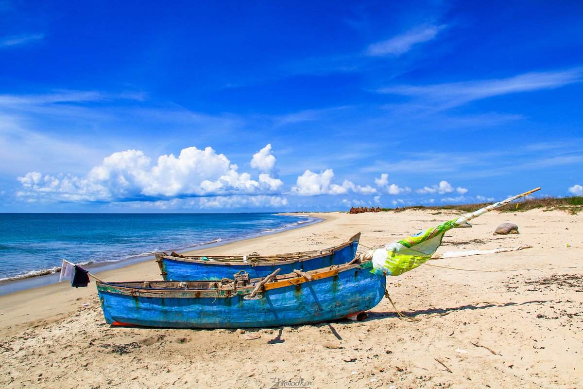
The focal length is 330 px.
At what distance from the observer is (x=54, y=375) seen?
17.4ft

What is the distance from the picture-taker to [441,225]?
271 inches

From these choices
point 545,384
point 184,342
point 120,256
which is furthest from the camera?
point 120,256

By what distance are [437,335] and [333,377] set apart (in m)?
2.30

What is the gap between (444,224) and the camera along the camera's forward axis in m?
6.97

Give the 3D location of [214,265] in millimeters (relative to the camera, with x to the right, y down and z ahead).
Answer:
(-2239, 2070, 9625)

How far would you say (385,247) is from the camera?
6785 millimetres

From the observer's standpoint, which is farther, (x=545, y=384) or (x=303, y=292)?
(x=303, y=292)

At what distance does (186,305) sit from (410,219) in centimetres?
3745

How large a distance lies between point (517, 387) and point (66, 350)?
7.37m

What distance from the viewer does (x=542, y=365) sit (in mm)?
4605

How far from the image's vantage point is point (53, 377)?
5230 millimetres

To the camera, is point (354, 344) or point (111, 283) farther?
point (111, 283)

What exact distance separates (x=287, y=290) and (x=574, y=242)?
13.1 metres

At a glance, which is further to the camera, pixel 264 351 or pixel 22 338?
pixel 22 338

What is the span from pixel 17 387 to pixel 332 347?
16.1 feet

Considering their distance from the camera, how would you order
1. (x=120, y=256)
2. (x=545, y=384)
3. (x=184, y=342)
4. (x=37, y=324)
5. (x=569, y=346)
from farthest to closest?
1. (x=120, y=256)
2. (x=37, y=324)
3. (x=184, y=342)
4. (x=569, y=346)
5. (x=545, y=384)

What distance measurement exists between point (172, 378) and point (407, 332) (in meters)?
4.13

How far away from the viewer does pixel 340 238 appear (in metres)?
23.1

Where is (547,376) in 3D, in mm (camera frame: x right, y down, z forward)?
(3376, 2390, 4359)

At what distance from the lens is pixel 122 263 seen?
56.5 feet

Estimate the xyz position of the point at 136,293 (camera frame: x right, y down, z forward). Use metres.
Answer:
(-3.24, 2.07, 6.90)

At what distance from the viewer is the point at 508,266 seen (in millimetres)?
10078
